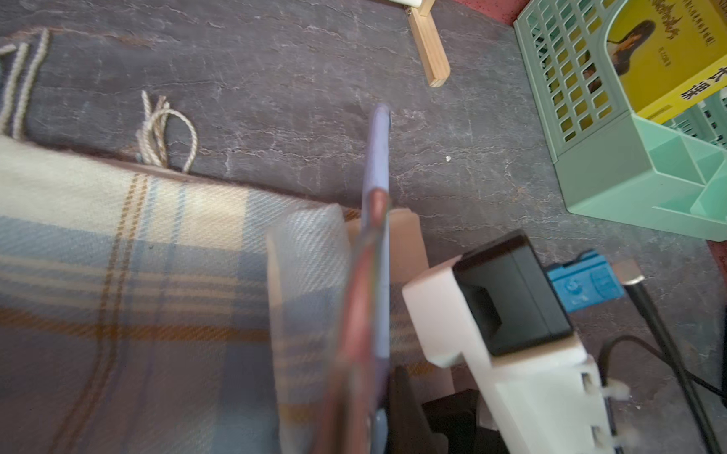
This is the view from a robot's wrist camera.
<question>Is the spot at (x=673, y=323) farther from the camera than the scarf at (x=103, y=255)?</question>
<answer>yes</answer>
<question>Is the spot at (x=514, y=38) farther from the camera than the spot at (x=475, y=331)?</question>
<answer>yes</answer>
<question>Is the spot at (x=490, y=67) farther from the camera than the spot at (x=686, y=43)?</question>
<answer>yes</answer>
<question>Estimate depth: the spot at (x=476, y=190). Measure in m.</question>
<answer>0.296 metres</answer>
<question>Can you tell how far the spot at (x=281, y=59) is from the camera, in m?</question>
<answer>0.274 metres</answer>
